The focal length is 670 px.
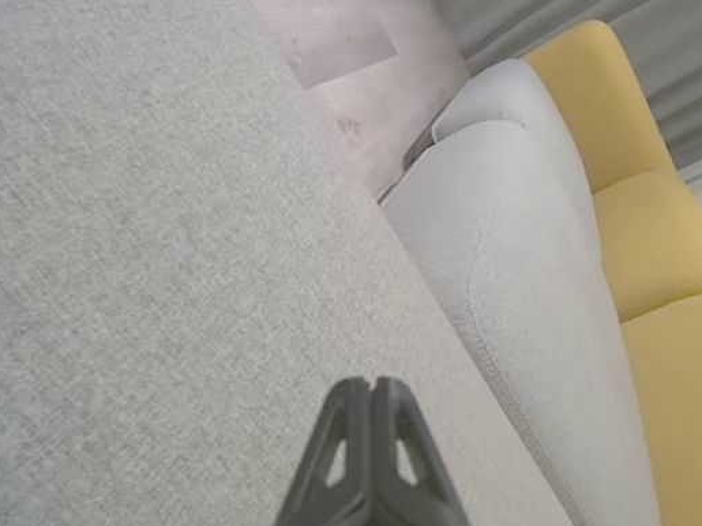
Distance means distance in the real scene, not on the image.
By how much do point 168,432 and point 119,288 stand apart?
0.138ft

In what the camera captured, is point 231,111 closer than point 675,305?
Yes

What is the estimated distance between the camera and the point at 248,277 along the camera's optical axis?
9.29 inches

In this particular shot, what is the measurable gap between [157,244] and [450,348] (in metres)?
0.232

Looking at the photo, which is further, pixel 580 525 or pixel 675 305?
pixel 675 305

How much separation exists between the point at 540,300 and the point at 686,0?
10.345 ft

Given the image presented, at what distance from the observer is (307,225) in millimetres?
297

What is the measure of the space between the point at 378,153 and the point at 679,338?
2.752ft

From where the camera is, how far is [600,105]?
2.696 metres

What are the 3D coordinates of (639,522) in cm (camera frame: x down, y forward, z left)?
(30.7, 74.9, -34.3)

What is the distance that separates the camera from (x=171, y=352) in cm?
18.8

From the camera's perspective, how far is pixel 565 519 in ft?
1.454

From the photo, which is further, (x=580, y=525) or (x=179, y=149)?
(x=580, y=525)

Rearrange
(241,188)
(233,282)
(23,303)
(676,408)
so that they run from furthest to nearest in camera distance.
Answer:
(676,408)
(241,188)
(233,282)
(23,303)

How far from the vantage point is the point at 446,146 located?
4.801ft

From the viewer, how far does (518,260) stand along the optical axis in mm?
802

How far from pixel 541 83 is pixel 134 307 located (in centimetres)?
253.2

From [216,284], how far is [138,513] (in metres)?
0.084

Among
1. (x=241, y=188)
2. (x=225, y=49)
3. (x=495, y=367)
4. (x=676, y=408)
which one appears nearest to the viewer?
(x=241, y=188)

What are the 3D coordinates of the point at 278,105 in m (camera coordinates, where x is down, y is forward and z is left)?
(-0.078, 0.345, 0.036)

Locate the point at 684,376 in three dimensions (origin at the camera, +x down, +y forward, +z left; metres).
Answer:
(0.232, 1.332, -0.686)

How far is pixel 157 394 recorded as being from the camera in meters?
0.177

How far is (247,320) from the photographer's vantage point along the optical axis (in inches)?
8.82
